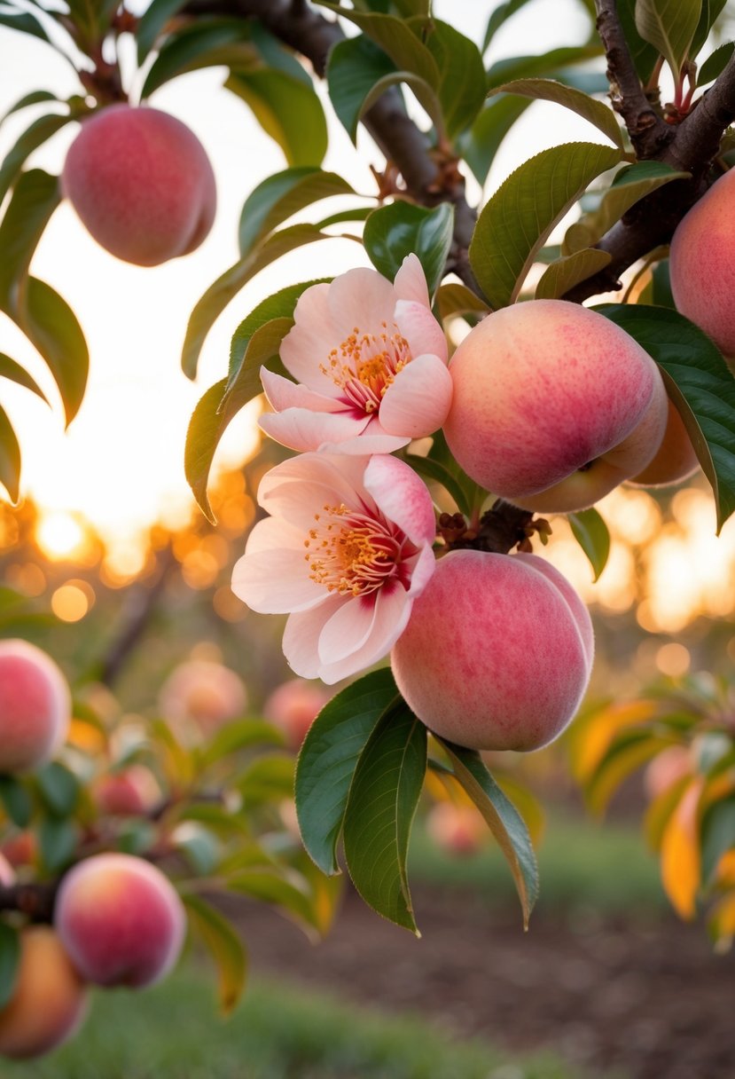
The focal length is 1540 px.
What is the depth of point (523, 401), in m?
0.496
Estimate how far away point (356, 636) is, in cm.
51.2
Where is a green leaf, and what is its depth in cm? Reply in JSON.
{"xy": [386, 814], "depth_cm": 54.6}
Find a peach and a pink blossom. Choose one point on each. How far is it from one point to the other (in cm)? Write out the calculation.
Peach: at (554, 405), depth ≈ 49.8 cm
Pink blossom: at (339, 557), depth ≈ 53.5 cm
Offset across the image ≈ 8.6 cm
Depth offset = 53.5 − 49.8 = 3.7 cm
Distance = √(offset across the image² + depth offset²) = √(8.6² + 3.7²) = 9.4 cm
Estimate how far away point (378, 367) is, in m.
0.537
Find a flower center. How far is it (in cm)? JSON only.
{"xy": [350, 551], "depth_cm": 53.5}
